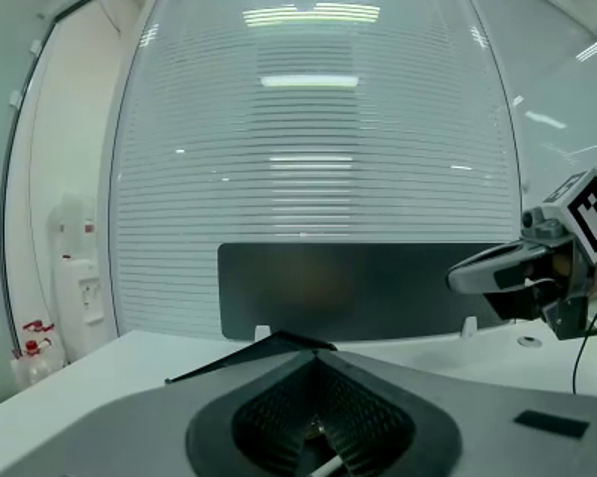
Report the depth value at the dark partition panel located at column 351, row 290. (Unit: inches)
19.8 in
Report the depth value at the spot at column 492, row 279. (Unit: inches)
6.8 in
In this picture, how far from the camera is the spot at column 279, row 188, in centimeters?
54.9 cm
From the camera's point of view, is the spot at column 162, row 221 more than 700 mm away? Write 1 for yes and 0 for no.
0
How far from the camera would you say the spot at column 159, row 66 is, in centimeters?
56.0 cm
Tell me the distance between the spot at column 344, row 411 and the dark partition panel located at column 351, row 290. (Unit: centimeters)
43.9 cm
